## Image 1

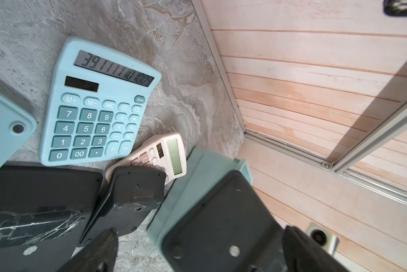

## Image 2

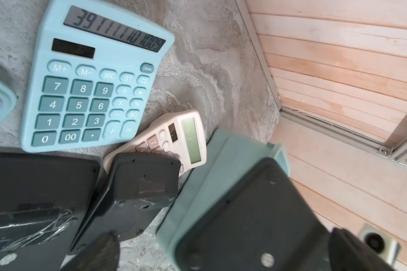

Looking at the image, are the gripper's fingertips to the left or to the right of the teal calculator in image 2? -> right
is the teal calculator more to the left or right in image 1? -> left
